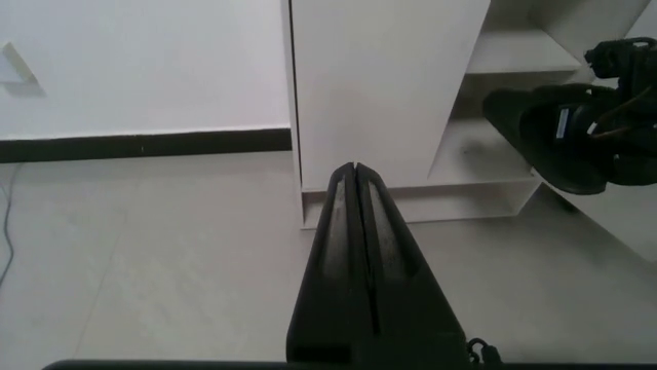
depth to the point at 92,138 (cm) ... 65.7
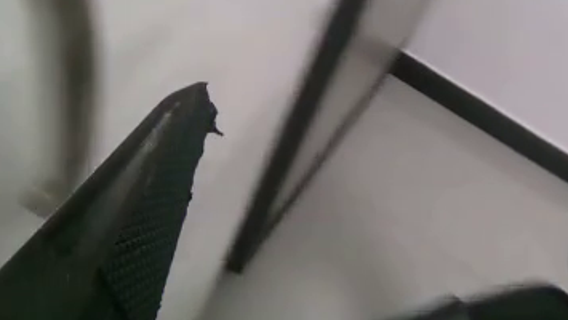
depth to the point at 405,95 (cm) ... 121.4
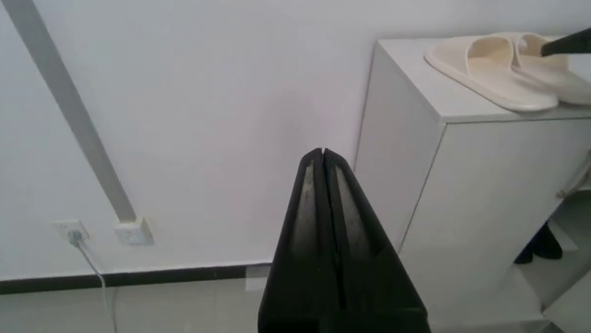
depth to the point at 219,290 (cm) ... 80.9
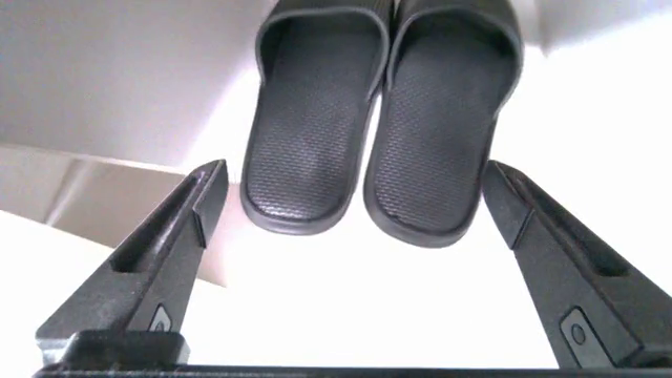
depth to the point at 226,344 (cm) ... 29.9
